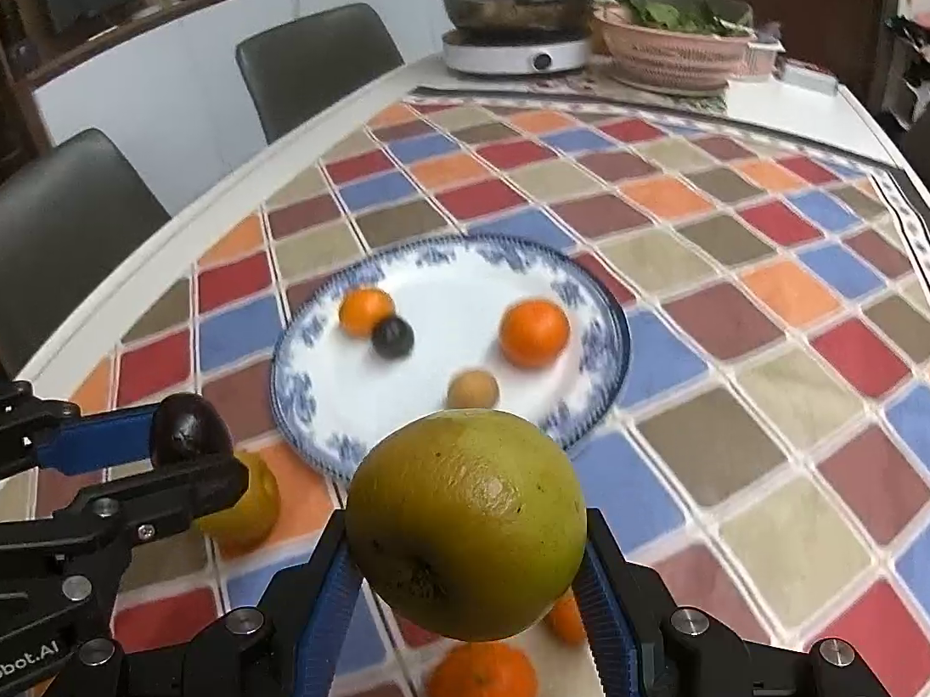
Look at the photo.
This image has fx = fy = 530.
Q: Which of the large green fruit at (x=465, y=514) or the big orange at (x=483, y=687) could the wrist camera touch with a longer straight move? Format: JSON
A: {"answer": "the big orange"}
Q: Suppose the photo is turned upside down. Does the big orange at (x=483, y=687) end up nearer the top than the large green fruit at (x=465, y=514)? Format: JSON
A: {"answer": "yes"}
